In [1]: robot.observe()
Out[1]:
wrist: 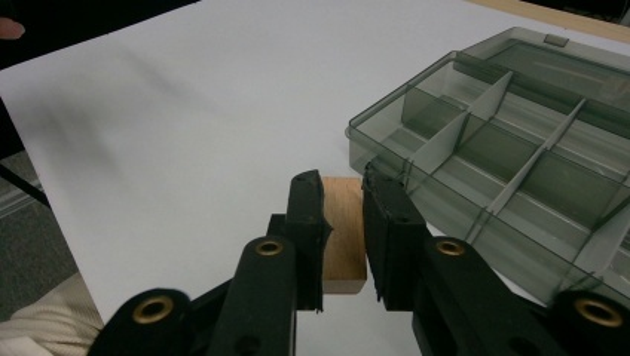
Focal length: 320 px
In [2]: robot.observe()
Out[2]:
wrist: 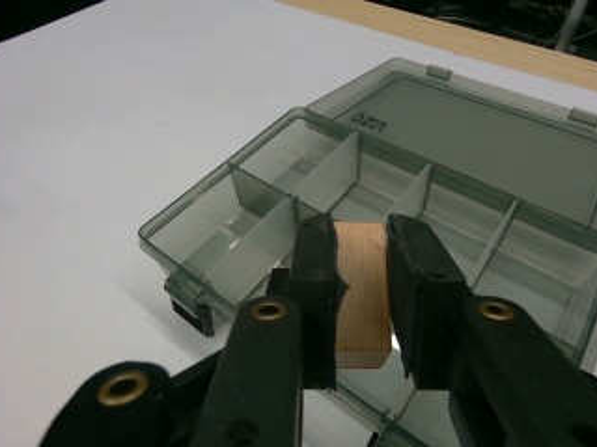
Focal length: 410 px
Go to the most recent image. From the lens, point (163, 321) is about 9 inches away.
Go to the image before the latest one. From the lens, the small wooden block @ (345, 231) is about 4 inches away.
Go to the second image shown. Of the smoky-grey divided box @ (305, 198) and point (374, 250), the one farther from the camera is the smoky-grey divided box @ (305, 198).
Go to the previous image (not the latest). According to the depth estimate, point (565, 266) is 6 inches from the camera.
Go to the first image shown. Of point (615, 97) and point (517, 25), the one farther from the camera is point (517, 25).
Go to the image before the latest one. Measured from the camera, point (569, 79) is 11 inches away.
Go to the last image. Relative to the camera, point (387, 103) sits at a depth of 12 inches.
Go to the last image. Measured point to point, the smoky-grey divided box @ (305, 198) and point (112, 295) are 5 inches apart.
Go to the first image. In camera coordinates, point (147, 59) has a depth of 14 inches.
